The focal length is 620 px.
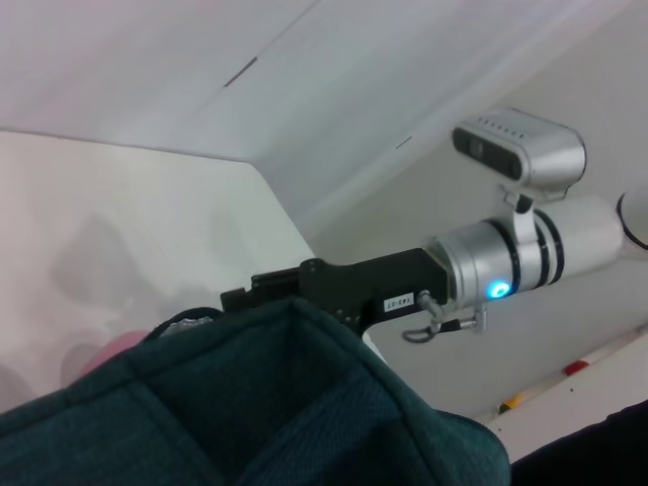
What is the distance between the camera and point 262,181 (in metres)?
0.832

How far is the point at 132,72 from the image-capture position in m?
0.487

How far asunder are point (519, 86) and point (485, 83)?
24.6 cm

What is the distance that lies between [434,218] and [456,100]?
36.7cm

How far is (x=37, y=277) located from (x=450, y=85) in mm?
824

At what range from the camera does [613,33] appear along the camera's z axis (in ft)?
4.346

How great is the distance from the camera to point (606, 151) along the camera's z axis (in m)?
1.369

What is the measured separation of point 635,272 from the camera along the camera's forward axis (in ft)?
4.597

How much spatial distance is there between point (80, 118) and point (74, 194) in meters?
0.068

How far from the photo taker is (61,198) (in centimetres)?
46.3

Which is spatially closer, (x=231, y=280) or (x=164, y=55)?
(x=164, y=55)

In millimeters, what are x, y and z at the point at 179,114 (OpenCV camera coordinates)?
(-132, -125, 593)

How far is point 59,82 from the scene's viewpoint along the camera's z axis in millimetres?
447

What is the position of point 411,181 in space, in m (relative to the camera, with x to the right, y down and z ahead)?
(0.224, -0.152, 1.469)

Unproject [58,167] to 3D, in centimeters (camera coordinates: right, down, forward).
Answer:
(-20.2, -6.1, 48.4)

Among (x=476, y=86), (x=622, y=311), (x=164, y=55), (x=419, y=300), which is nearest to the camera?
(x=419, y=300)

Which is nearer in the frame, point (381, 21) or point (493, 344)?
point (381, 21)

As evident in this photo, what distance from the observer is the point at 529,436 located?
1459 millimetres

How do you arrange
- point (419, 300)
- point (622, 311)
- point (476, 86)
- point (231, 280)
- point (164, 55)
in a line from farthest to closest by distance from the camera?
point (622, 311), point (476, 86), point (231, 280), point (164, 55), point (419, 300)

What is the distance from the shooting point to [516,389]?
1500 mm

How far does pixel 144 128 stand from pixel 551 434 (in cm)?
124.7

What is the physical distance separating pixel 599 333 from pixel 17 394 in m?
1.379

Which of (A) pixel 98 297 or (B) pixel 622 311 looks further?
(B) pixel 622 311
